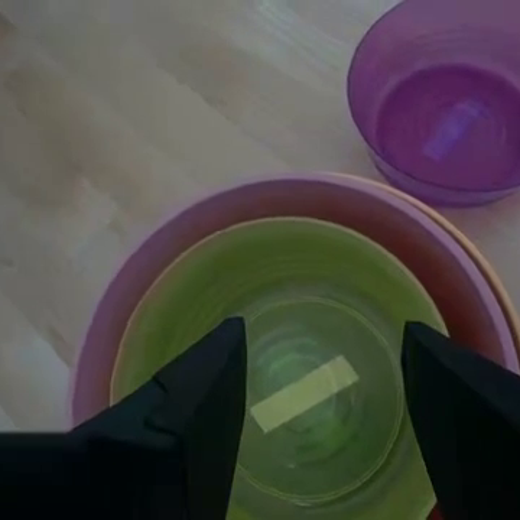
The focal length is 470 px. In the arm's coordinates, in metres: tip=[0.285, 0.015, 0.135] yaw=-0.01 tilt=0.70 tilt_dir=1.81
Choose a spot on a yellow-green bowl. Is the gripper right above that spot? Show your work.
Yellow-green bowl: at (286, 347)
Going straight down, the gripper lands at: (342, 371)
Gap right in the picture ≈ -0.021 m
Gap up in the picture ≈ 0.010 m
Picture right, in the arm's axes = (cos(yaw), sin(yaw)) = (cos(-0.01), sin(-0.01)) = (1.000, -0.010)
Picture up, in the arm's axes = (-sin(yaw), cos(yaw)) = (0.010, 1.000)
Move = gap right × picture right + gap up × picture up = -0.021 × (1.000, -0.010) + 0.010 × (0.010, 1.000) = (-0.021, 0.010) m
Target = tip + move = (0.285, 0.015) + (-0.021, 0.010) = (0.264, 0.025) m
Distance to move = √((-0.021)² + 0.010²) = 0.023 m
Lined up (within 0.02 m)? 0.023 ≥ 0.02, so no
